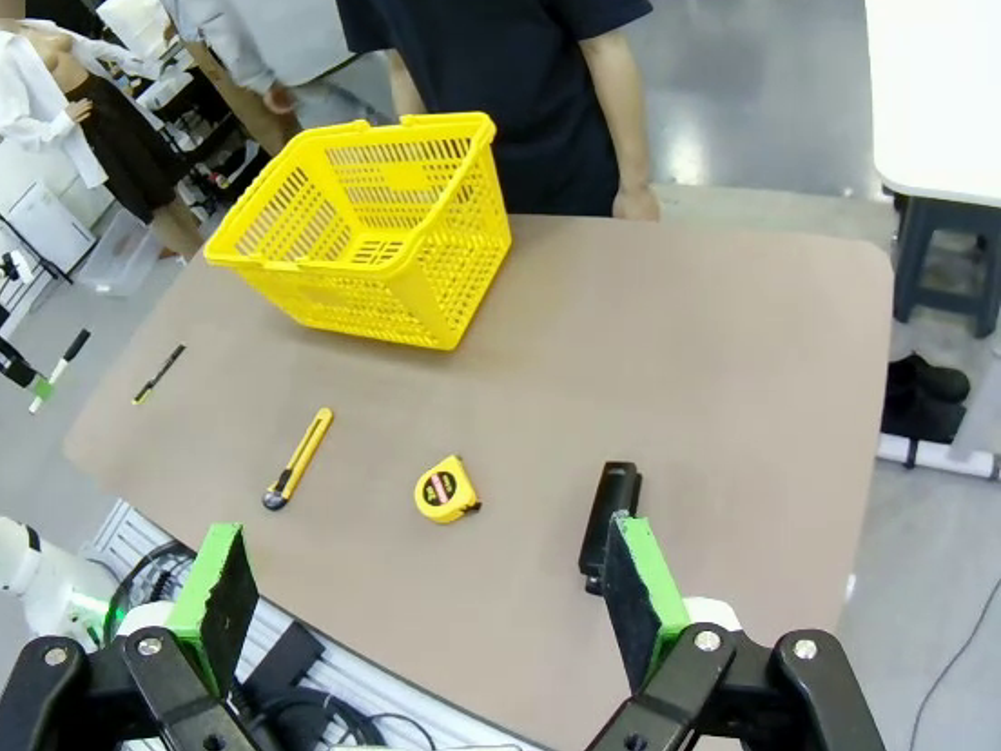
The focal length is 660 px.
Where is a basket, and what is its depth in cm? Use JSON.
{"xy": [370, 231], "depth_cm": 100.3}
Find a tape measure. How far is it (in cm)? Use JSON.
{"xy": [447, 497], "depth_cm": 64.8}
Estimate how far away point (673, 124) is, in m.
2.290
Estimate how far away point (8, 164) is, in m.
3.524
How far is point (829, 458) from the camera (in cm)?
50.9
